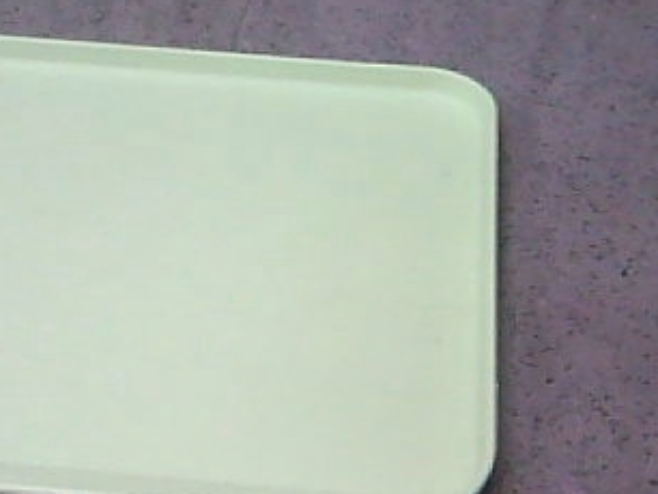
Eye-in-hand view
Input: Now determine: point x=532, y=181 or point x=194, y=20, which is farther from the camera?
Output: point x=194, y=20
Input: So how far away from us is point x=132, y=473 in this picture? In centimetres, please. Digits only.
Output: 34.2
Input: How distant is point x=110, y=95 from point x=132, y=473? In centimetres, please. Digits only.
Output: 22.4
